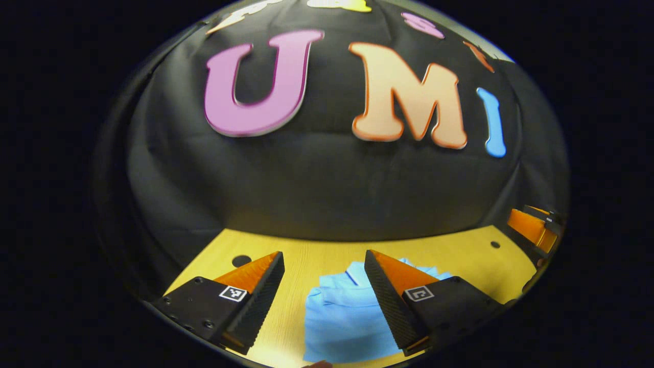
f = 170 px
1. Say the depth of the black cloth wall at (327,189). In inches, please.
Somewhere near 13.9 inches.
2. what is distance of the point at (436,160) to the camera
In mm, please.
It's roughly 312 millimeters from the lens.
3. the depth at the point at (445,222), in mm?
It's 390 millimeters away.
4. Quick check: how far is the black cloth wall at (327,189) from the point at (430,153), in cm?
~25.3 centimeters
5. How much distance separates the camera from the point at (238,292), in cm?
The depth is 6.2 centimeters.
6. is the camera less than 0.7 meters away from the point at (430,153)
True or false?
True.
